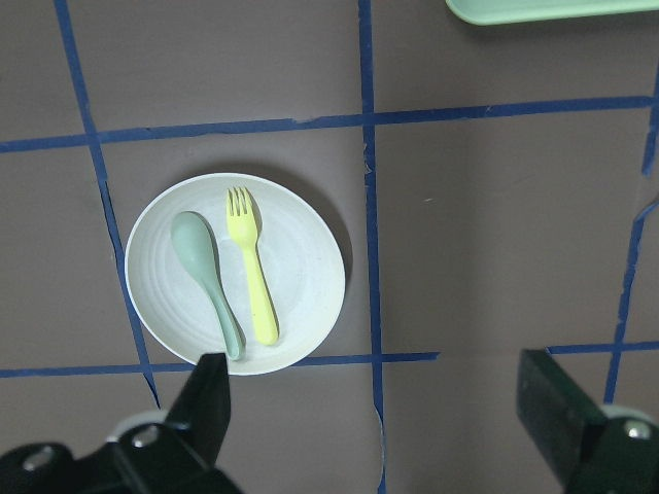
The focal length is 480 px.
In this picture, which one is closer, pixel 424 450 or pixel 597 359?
pixel 597 359

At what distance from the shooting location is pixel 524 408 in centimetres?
13.9

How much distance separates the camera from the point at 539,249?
1.453 ft

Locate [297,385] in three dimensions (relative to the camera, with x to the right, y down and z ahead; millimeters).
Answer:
(-43, 146, 504)

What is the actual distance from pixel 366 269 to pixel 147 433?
1.189 ft

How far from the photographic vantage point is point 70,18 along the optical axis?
0.382 meters

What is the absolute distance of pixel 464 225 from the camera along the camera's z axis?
1.432 ft

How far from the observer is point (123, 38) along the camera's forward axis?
15.25 inches

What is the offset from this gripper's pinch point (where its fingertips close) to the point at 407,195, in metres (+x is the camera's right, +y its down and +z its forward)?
(0.050, -0.083, 0.269)

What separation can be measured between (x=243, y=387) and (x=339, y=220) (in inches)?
8.29

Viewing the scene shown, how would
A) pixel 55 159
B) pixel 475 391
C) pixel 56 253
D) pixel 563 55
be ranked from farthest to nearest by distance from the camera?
pixel 475 391 > pixel 56 253 > pixel 55 159 > pixel 563 55

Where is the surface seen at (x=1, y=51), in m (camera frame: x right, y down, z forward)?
(-0.276, -0.159, 0.392)

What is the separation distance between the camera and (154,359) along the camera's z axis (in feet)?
1.627

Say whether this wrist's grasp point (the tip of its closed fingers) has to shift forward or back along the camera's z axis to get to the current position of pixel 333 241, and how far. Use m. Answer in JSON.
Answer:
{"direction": "forward", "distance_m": 0.261}

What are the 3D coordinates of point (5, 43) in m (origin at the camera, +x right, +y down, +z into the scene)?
(-0.271, -0.165, 0.390)

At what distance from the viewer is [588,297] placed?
45.9 centimetres

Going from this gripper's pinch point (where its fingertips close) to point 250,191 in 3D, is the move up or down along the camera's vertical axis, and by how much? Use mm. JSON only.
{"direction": "up", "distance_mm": 85}

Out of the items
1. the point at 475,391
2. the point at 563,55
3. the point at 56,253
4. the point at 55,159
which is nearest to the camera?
the point at 563,55

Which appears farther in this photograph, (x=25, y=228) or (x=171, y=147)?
(x=25, y=228)

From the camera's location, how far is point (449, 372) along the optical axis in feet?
1.615

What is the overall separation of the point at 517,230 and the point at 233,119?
10.61 inches

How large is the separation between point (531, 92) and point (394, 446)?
38.4cm

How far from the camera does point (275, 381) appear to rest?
503 millimetres

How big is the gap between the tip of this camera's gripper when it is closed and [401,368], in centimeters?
34.9

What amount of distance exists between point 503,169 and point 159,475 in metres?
0.391

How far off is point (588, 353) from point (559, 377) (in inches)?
16.27

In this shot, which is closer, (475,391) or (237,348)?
(237,348)
